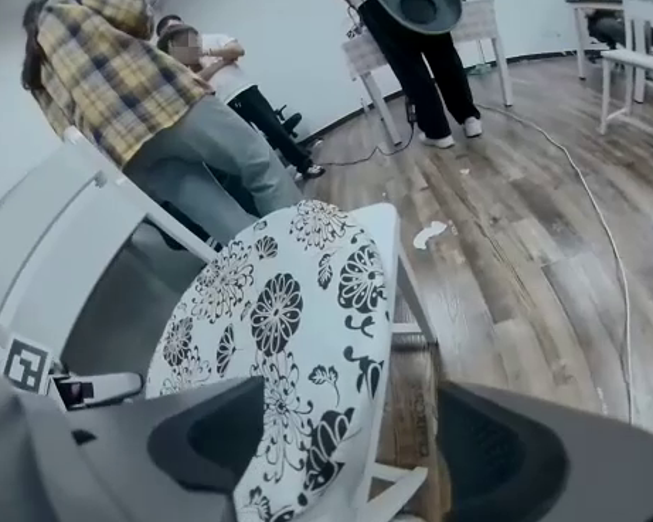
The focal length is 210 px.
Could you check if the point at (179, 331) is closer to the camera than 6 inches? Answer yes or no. No
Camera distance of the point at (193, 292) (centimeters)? 36.4 centimeters
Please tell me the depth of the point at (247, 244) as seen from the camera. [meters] 0.340 meters
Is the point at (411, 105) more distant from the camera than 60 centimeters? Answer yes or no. Yes
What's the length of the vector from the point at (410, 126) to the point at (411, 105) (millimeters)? 507 millimeters
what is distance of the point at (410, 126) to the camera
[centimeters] 138.1 centimeters
